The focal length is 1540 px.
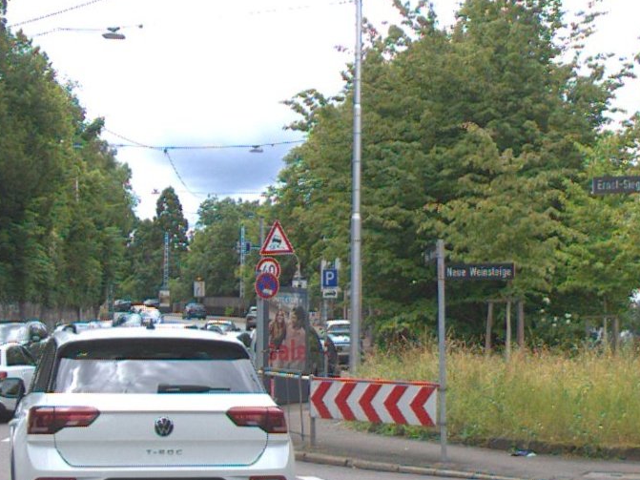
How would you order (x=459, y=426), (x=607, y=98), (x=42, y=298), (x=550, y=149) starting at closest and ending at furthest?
(x=459, y=426), (x=550, y=149), (x=607, y=98), (x=42, y=298)

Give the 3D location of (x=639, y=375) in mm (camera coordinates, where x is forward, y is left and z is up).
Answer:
(24409, -5093, -2049)

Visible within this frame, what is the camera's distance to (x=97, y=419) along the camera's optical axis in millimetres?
8718

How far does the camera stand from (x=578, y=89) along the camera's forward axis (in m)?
39.6

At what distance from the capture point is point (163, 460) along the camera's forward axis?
28.5 ft

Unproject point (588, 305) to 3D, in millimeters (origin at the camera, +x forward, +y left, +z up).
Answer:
(40157, -6995, -1644)

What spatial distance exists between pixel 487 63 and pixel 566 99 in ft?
10.5

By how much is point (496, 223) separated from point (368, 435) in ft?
28.1

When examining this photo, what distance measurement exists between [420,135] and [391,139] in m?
1.75

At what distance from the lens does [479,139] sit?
37620 mm

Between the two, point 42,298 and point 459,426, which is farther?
point 42,298

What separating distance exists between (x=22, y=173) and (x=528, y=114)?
3197 centimetres

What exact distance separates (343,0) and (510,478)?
1915 centimetres

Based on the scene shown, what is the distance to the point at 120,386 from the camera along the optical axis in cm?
922

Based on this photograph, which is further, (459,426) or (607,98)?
(607,98)

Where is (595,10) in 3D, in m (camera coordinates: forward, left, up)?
(41.20, -7.32, 5.79)

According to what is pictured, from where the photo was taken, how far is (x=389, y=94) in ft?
128

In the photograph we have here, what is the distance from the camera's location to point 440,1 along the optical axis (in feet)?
127

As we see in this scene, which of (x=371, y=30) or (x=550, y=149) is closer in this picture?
(x=550, y=149)

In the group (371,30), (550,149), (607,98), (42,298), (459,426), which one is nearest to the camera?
(459,426)

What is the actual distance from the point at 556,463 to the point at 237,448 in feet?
39.2

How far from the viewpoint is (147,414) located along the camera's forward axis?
8704mm

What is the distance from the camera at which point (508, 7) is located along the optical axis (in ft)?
131
